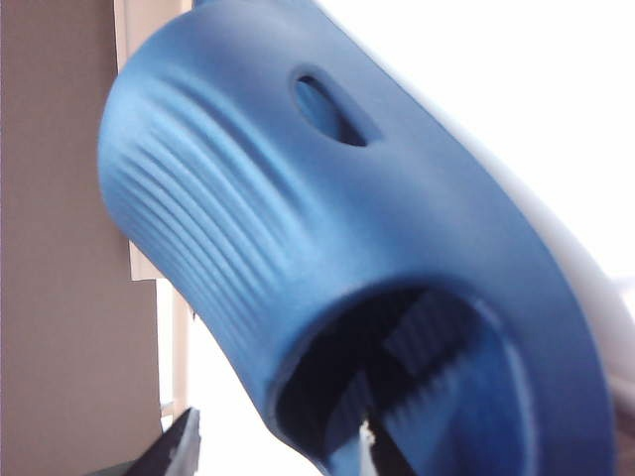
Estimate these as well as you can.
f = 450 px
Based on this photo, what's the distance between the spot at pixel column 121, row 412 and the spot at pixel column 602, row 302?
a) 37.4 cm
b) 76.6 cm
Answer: b)
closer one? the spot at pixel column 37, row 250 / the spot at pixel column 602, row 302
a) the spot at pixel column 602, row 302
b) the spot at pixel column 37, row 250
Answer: a)
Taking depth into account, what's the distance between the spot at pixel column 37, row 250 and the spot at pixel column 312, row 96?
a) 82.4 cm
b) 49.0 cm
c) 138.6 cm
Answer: b)
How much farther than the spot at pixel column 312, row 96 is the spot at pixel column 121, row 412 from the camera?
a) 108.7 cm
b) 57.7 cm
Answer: b)
